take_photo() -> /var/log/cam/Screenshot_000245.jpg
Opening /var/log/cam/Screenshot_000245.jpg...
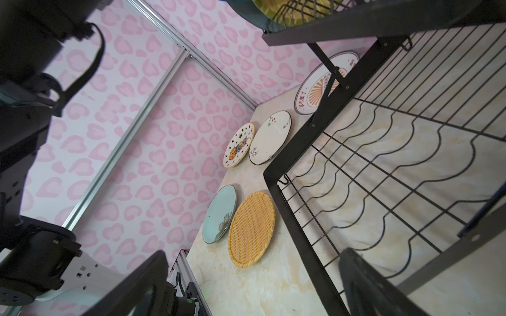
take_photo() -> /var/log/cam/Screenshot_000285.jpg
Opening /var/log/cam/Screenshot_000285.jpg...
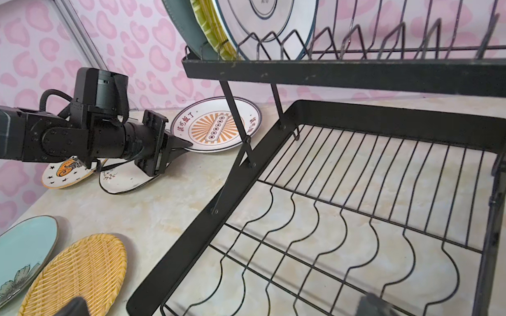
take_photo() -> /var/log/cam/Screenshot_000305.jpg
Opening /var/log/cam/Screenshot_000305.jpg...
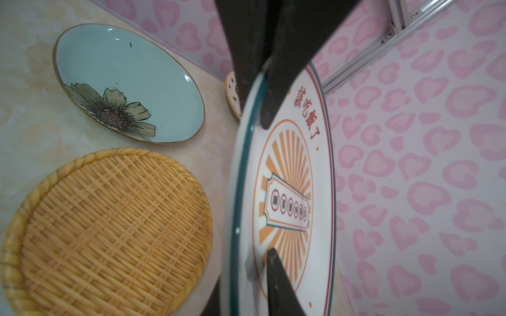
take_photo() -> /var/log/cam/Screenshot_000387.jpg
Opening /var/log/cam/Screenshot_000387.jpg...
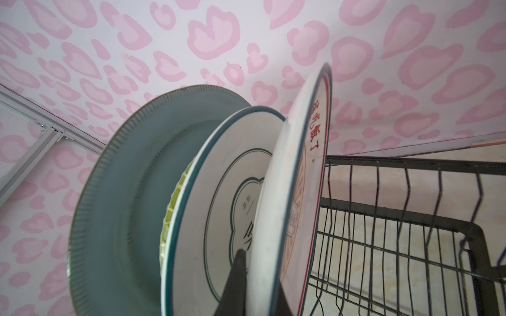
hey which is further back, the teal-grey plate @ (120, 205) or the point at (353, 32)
The point at (353, 32)
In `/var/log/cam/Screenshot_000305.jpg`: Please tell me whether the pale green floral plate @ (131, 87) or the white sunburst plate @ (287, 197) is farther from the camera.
The pale green floral plate
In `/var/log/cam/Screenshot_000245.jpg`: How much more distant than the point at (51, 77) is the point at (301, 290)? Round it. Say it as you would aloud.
Sixteen centimetres
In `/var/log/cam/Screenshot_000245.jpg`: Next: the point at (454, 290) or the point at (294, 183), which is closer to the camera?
The point at (454, 290)
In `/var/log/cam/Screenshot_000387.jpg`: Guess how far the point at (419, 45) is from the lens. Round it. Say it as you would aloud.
Twenty-six centimetres
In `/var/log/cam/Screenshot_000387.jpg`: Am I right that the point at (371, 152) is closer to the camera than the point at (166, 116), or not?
No
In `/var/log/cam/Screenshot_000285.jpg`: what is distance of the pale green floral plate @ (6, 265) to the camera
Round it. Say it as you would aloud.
Forty-eight centimetres
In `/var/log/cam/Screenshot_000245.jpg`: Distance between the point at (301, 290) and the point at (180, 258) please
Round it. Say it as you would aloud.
Sixty-one centimetres
